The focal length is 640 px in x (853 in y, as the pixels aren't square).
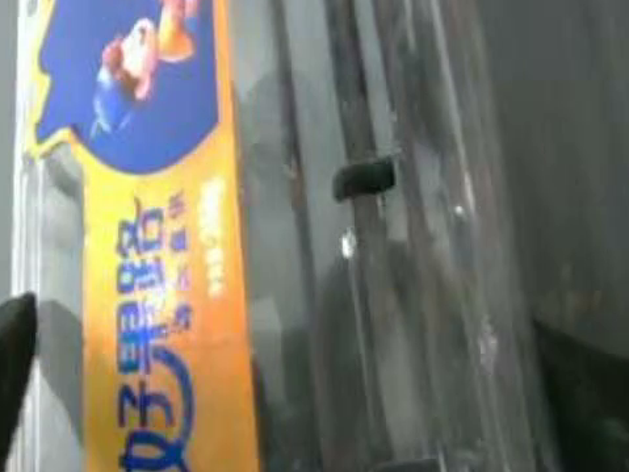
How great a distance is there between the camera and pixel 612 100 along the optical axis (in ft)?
0.456

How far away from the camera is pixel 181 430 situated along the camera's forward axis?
0.350 ft

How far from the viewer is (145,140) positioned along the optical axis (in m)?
0.123

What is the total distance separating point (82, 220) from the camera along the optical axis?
125 millimetres

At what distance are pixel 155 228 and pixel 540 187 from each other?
7.7 centimetres

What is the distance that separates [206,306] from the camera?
111 millimetres

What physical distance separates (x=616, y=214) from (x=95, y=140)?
0.102 meters

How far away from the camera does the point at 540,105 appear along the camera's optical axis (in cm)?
14.4

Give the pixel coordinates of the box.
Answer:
(301,260)

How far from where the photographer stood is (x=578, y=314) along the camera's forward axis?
0.427 feet

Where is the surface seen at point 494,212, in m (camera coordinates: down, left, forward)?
(-0.003, -0.036, 0.140)

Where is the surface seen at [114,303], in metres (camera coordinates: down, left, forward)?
(0.010, 0.038, 0.116)

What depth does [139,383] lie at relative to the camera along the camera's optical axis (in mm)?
110
